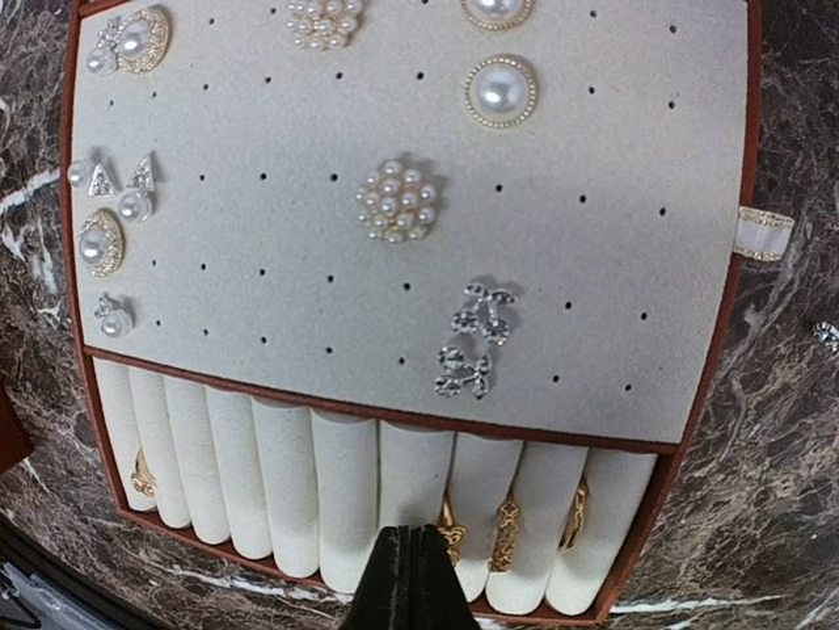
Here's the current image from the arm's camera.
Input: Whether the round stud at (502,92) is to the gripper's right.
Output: Yep.
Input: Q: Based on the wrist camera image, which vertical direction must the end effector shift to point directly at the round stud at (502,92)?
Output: Up.
